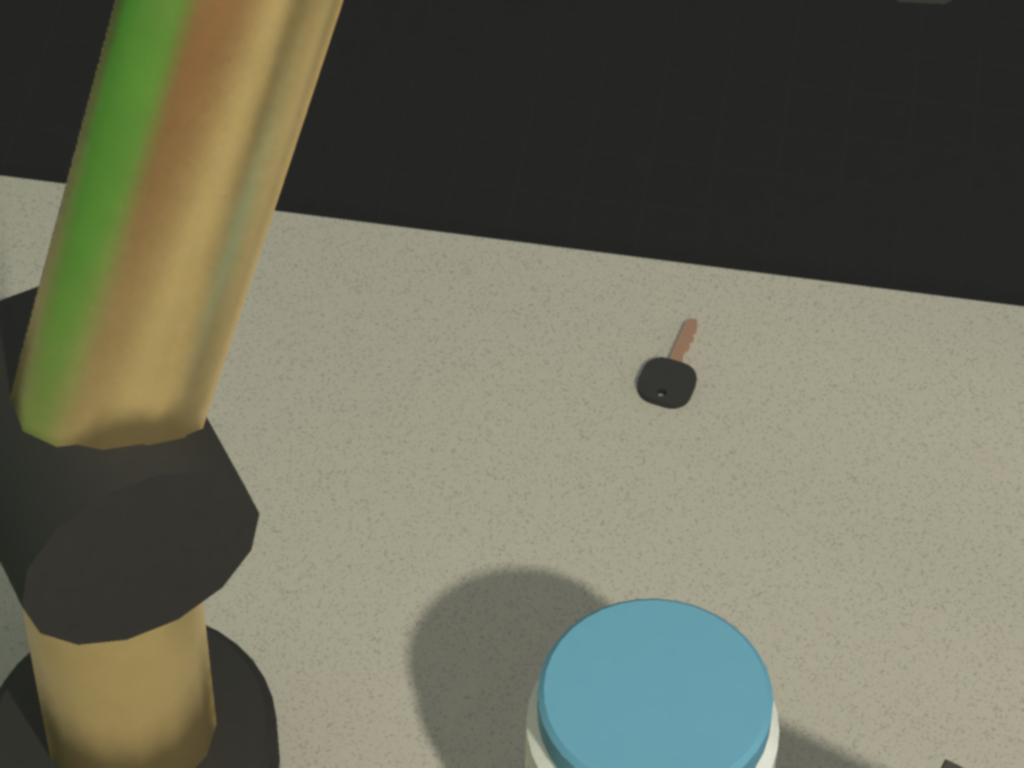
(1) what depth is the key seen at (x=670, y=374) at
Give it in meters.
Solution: Roughly 1.29 m.
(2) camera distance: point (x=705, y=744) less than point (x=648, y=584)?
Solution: yep
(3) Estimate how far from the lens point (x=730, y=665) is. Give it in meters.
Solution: Close to 1.05 m.
